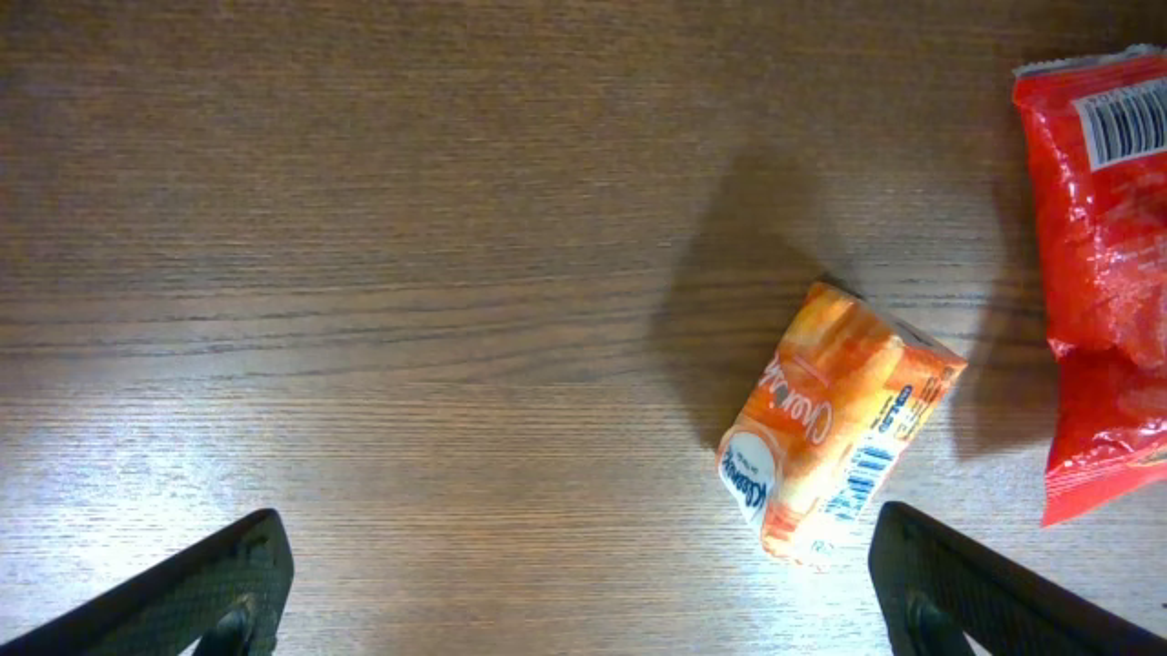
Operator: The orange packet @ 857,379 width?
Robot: Best guess: 48 millimeters.
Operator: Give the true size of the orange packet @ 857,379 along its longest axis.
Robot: Looks like 74 millimeters.
